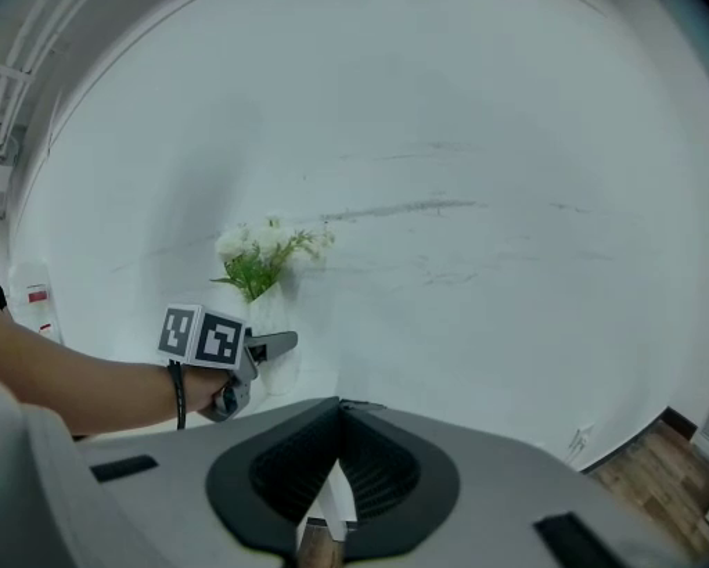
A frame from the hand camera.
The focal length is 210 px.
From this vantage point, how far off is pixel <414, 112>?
Around 35.7 cm.

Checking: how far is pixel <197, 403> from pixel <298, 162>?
Close to 44.3 cm.

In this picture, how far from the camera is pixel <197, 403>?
I'd say 19.6 cm.

